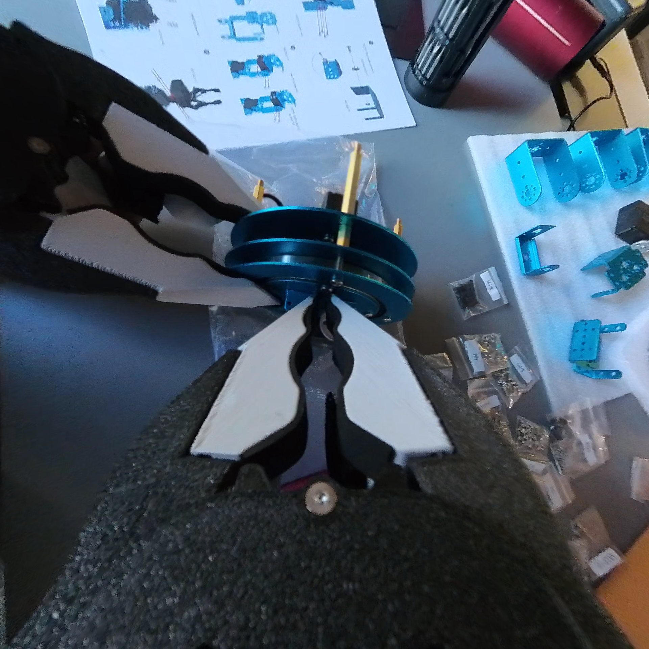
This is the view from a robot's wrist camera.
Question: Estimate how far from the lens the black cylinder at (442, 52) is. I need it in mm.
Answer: About 259 millimetres.

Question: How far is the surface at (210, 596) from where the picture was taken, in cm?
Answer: About 4.0 centimetres.

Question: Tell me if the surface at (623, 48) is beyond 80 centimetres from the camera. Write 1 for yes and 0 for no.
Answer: 0

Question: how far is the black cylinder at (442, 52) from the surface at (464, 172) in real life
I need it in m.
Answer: About 0.108 metres.

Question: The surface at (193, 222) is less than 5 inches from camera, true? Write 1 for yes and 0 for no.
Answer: 0

